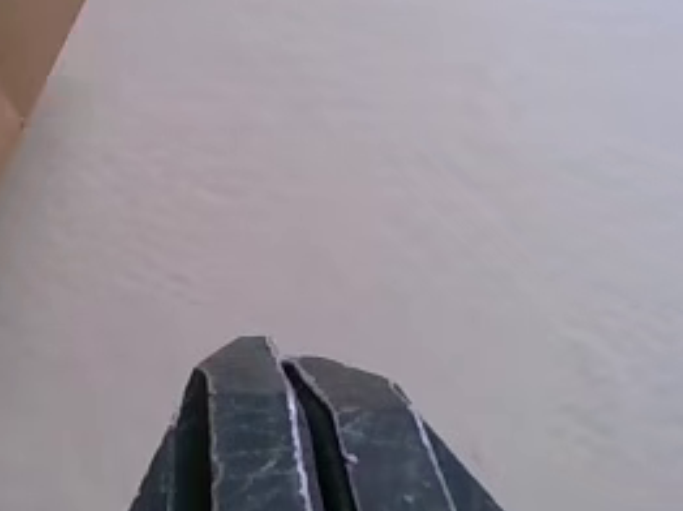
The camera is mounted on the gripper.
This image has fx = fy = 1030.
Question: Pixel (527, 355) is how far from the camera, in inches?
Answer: The depth is 6 inches.

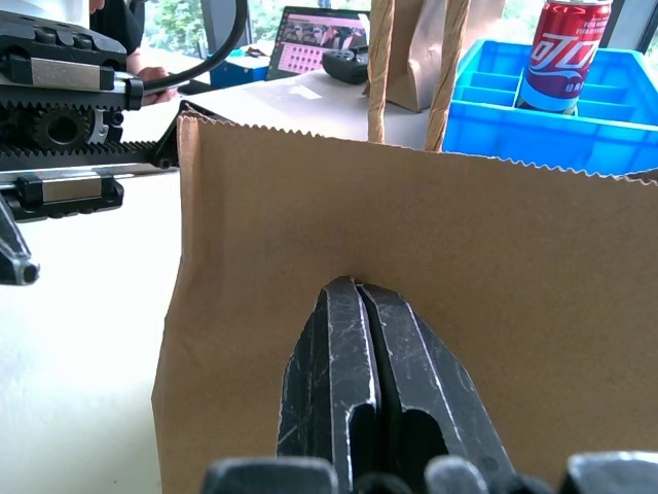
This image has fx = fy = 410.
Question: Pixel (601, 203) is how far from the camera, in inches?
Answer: The depth is 3 inches.

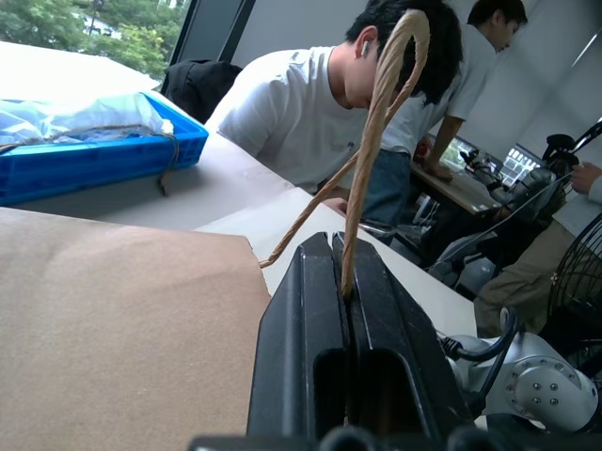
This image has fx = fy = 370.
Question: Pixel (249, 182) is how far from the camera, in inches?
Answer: The depth is 24 inches.

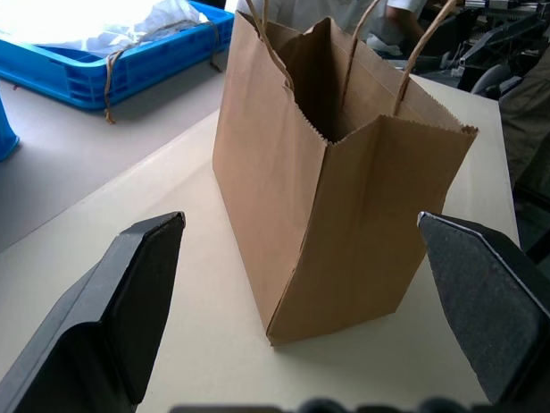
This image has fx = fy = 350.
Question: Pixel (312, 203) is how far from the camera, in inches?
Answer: The depth is 6 inches.

